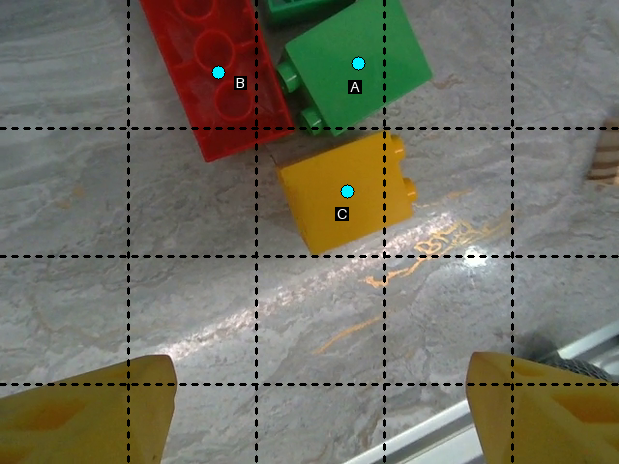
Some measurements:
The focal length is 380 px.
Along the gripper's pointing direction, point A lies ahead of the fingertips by 2.4 in.
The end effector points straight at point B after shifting 1.3 in left and 2.6 in up.
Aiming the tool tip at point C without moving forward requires 0.4 in right and 1.1 in up.
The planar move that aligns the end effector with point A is 0.5 in right and 2.7 in up.
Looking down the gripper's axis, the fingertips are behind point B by 2.4 in.
